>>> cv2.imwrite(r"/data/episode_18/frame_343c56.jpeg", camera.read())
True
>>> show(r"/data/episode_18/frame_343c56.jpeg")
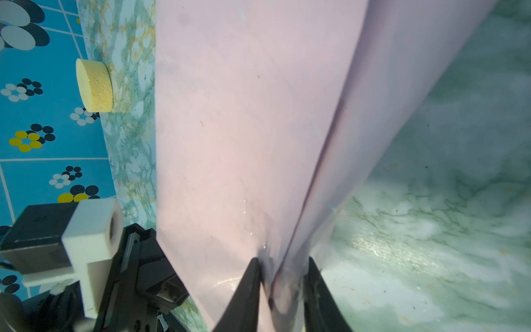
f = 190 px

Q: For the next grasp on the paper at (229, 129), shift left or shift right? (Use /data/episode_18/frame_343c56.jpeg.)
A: Left.
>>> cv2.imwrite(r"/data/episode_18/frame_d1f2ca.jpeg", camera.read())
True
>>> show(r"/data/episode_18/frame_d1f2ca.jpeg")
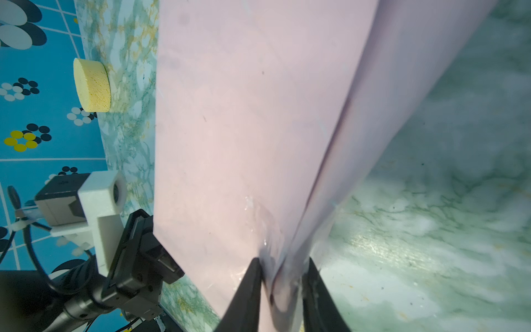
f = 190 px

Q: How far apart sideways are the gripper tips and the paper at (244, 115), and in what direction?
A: 0.6 inches left.
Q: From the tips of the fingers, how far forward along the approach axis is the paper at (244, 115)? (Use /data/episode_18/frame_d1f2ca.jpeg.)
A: About 0.8 inches.
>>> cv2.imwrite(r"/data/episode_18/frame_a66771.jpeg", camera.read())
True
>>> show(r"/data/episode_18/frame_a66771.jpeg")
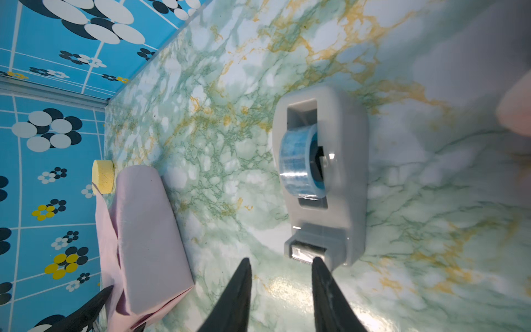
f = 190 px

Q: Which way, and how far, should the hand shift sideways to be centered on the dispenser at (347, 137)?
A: 1.6 inches right.
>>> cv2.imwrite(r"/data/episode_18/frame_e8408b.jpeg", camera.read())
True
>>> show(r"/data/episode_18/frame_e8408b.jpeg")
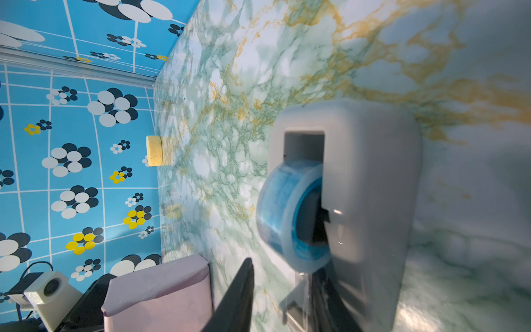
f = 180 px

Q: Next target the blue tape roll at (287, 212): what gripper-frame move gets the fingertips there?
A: 0.1 inches right, 1.6 inches up, 0.3 inches back.
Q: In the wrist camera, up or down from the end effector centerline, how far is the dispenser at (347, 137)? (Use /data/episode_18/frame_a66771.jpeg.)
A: 1.9 inches up.
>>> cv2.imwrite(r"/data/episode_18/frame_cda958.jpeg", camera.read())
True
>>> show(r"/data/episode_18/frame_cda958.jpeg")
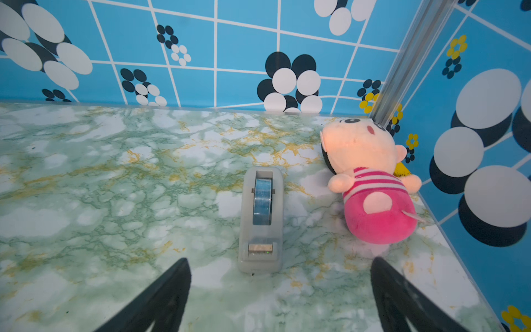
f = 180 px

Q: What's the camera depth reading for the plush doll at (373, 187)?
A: About 8.9 inches.
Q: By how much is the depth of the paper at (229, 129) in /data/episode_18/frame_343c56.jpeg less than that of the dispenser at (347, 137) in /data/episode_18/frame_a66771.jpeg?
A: 1.0 inches.
